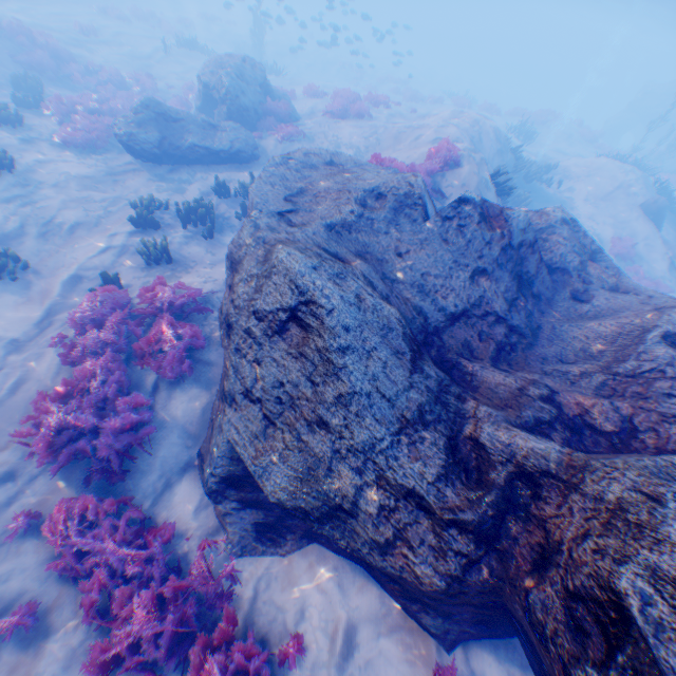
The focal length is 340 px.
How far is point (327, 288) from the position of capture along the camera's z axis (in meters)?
4.58

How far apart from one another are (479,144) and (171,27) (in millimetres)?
28078

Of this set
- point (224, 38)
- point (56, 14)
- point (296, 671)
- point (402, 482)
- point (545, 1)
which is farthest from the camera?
point (545, 1)

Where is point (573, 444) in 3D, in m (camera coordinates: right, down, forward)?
(3.02, 1.36, 4.34)

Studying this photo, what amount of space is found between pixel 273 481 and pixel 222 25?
46222mm

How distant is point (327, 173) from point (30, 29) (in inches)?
849

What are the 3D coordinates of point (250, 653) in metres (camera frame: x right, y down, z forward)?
(-1.10, 3.98, 4.27)

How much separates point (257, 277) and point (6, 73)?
20.7 metres

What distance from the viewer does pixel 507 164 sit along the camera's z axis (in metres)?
18.0

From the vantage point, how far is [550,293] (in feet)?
22.9

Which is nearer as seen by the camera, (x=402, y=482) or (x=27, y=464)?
(x=402, y=482)

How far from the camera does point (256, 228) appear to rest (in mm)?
6422

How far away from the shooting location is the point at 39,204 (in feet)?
33.2

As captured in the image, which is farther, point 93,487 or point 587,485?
point 93,487

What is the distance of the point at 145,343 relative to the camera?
692 centimetres

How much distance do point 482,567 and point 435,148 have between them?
472 inches

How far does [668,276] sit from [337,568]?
2078cm

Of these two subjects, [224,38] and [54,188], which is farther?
[224,38]

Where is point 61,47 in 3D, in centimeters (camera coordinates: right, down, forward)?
(-1558, -1641, 1906)

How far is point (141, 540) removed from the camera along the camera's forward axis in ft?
17.1

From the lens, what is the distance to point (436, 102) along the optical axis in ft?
99.2

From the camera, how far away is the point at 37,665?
428 cm

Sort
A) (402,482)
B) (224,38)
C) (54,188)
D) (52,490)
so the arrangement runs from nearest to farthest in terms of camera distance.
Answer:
(402,482), (52,490), (54,188), (224,38)
